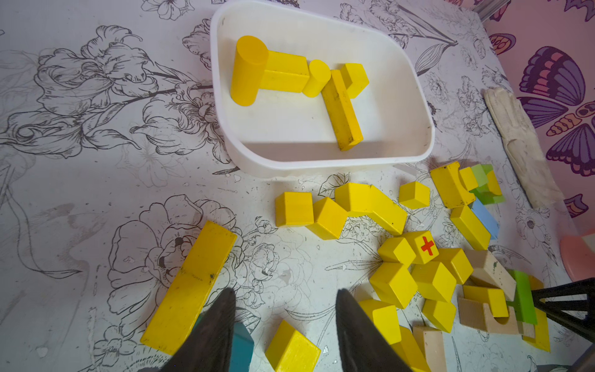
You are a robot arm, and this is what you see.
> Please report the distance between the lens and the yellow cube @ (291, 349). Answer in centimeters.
Roughly 16.5 cm.
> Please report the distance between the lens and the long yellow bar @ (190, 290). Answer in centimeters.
Roughly 16.4 cm.
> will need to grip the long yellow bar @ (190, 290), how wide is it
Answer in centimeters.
Roughly 3.0 cm.
